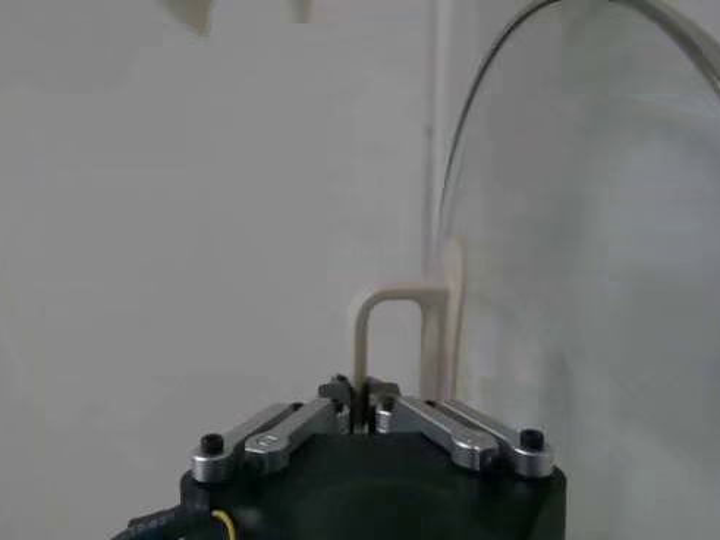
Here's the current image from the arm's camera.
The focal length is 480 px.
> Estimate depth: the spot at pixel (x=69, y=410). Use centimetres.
Its depth is about 55.8 centimetres.
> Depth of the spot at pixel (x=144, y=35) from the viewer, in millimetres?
About 500 millimetres.
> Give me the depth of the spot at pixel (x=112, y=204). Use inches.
20.6 inches or so.
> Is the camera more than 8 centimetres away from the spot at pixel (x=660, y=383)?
Yes.
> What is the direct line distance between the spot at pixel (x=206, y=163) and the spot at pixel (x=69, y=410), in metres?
roughly 0.340 metres
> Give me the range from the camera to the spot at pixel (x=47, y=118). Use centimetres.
The spot at pixel (x=47, y=118) sits about 50.3 centimetres away.
